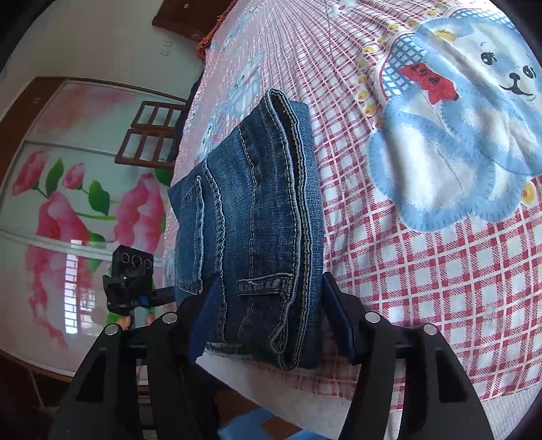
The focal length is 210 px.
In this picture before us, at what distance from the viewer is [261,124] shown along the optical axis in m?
0.123

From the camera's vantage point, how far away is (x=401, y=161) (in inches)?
3.26

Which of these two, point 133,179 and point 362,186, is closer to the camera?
point 362,186

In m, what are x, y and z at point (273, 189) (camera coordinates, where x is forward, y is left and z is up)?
(0.122, -0.001, 0.022)

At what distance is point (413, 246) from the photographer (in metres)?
0.075

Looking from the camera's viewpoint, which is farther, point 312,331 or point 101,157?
point 101,157

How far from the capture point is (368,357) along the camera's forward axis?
55 mm

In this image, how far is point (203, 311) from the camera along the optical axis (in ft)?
0.276

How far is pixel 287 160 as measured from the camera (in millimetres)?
114

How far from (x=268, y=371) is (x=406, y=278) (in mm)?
126

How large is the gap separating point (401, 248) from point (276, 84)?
209mm

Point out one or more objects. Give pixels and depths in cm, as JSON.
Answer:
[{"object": "jeans", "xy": [257, 217], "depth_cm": 13.3}]

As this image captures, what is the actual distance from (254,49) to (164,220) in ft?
4.457

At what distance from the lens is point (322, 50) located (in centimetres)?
13.8

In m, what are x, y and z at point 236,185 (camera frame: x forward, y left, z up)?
(0.156, 0.026, 0.031)

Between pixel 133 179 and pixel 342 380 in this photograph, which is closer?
pixel 342 380

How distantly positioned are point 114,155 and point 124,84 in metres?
0.920

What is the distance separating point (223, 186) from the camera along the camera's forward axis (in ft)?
0.554
